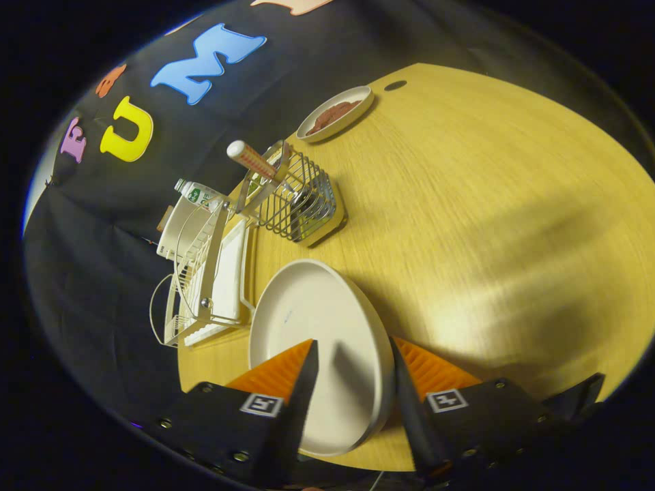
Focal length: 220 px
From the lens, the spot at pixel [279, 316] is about 23.1 centimetres away.
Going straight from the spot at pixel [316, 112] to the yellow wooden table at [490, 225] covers 51.1 centimetres.
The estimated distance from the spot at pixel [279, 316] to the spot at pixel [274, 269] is 9.2 centimetres.
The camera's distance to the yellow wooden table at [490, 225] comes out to 13.1 centimetres.
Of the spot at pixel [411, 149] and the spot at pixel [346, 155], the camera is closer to the spot at pixel [411, 149].
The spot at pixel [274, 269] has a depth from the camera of 30.5 centimetres.
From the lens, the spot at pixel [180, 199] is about 57.1 centimetres away.
